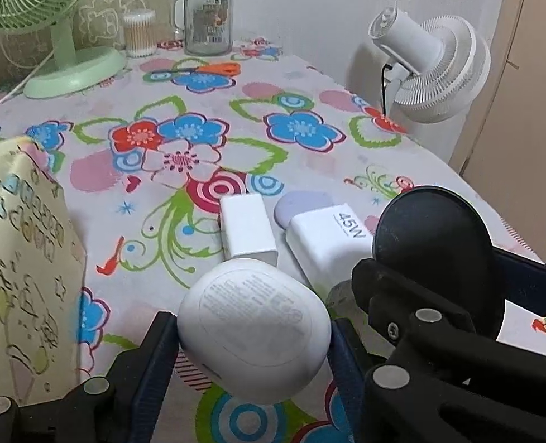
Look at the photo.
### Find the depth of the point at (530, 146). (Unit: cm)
90.4 cm

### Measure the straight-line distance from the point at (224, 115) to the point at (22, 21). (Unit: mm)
297 mm

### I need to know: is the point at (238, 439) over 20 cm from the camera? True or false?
false

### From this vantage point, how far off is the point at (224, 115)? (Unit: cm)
35.4 cm

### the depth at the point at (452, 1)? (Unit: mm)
771 mm

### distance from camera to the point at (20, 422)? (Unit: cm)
5.5 cm

